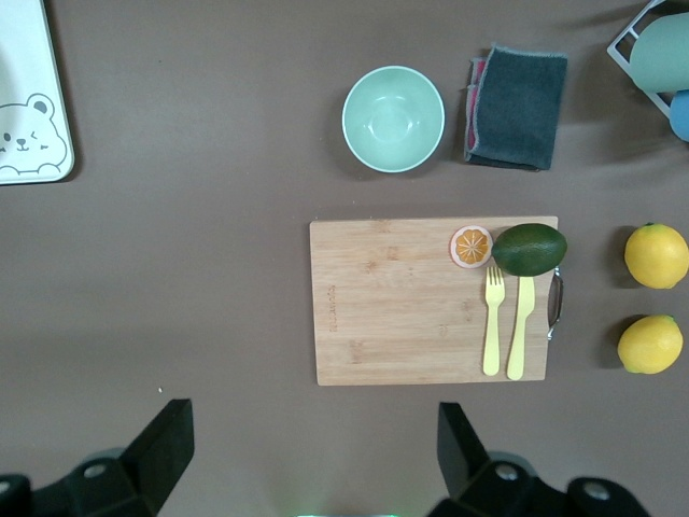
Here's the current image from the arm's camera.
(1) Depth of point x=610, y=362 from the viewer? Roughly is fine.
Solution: Roughly 24 inches.
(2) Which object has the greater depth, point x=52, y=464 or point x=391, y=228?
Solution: Point x=52, y=464, by depth.
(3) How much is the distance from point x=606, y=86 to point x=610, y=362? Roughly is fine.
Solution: Around 15 inches, point to point.
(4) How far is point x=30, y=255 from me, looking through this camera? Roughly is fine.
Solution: Roughly 23 inches.
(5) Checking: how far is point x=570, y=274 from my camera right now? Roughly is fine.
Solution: Its depth is about 23 inches.
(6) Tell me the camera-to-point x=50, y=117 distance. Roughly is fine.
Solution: Roughly 21 inches from the viewpoint.
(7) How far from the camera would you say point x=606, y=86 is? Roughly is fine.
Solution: The depth is 21 inches.
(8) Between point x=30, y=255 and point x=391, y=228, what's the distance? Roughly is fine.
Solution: That's roughly 20 inches.
